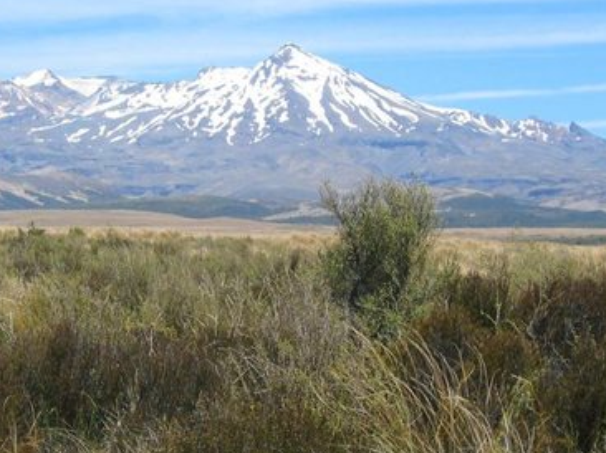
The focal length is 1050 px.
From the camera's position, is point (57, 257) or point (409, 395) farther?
point (57, 257)

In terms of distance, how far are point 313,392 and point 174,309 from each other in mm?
4233

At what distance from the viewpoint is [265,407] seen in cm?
510

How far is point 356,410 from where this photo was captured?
5.19m

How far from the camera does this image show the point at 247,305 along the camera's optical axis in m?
9.15

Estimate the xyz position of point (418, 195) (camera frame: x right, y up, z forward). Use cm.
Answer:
(117, 31, 1091)

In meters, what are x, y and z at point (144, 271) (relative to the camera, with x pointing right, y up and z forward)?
(-2.09, -0.60, 13.81)

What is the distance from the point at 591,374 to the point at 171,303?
502cm

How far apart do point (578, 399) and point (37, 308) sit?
511 cm

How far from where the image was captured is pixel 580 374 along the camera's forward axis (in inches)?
227

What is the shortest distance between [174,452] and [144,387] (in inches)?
56.9

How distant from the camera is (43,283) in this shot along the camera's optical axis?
1104cm

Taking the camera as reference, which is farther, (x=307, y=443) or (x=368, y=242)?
(x=368, y=242)

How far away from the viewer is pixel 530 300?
28.2 ft

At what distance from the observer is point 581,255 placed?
22.6 metres

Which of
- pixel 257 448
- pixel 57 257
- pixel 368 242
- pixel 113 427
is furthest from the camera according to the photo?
pixel 57 257

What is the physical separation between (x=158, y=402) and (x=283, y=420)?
1.22 m

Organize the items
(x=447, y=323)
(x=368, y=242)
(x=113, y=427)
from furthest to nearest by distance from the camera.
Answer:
(x=368, y=242)
(x=447, y=323)
(x=113, y=427)

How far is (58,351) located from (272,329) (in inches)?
57.5

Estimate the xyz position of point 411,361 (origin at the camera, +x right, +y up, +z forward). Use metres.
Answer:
(0.61, -0.77, 6.08)

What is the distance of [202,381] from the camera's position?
245 inches

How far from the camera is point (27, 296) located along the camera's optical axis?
31.7 feet

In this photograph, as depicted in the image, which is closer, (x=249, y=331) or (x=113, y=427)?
(x=113, y=427)
